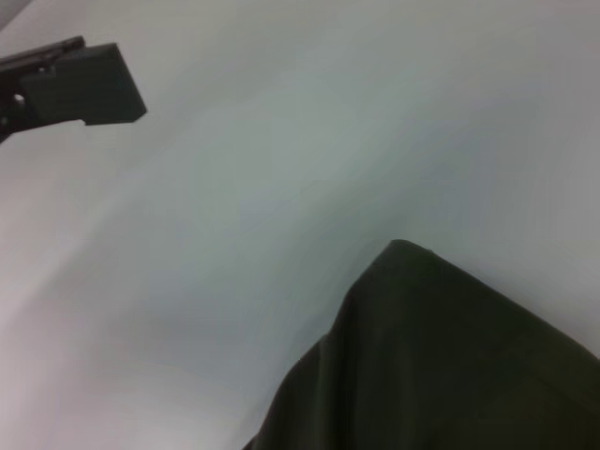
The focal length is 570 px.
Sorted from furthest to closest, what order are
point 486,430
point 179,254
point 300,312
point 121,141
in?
point 121,141
point 179,254
point 300,312
point 486,430

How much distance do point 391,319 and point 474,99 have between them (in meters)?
0.17

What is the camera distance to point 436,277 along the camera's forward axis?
0.880 ft

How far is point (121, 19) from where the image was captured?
0.54 metres

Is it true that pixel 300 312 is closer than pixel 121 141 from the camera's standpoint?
Yes

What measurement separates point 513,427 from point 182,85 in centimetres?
35.8

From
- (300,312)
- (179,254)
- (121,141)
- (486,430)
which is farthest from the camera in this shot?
(121,141)

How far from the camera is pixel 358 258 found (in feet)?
1.10

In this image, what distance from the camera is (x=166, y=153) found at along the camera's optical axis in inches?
17.07

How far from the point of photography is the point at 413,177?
1.160 ft

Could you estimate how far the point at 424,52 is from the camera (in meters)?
0.40

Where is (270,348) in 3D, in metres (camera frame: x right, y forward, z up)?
(-0.020, 0.329, -0.069)

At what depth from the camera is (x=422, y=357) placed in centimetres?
25.2

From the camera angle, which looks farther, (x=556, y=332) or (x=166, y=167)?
(x=166, y=167)

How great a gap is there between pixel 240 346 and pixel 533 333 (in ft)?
0.55

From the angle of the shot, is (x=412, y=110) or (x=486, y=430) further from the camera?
(x=412, y=110)

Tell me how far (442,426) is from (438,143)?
0.600 ft

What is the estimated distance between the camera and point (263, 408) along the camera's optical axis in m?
0.31

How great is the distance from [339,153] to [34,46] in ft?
1.22

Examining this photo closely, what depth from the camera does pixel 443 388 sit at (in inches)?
9.61

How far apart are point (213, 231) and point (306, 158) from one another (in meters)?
0.08

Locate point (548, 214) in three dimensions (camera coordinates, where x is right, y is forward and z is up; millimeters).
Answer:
(134, 315, 8)

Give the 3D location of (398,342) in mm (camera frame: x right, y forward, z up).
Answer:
(43, 259, -52)
